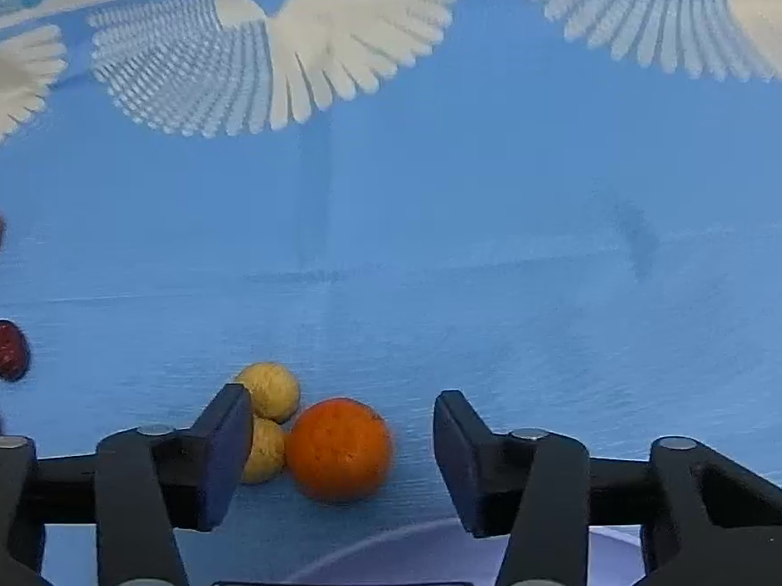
Not the length, the width: how wide is the small orange fruit near 337,448? Reply in plain English. It's about 3.9cm across.
